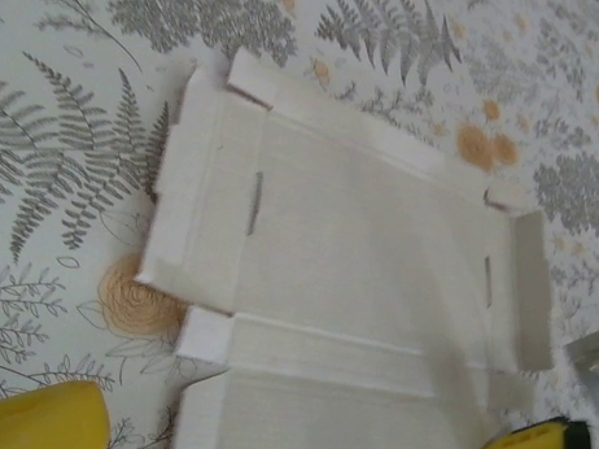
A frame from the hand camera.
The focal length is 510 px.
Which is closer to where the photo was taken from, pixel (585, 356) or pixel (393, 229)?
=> Closer: pixel (585, 356)
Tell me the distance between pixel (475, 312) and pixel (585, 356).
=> It comes to 12.0 cm.
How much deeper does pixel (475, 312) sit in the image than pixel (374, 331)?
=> Pixel (475, 312) is farther by 4.8 cm.
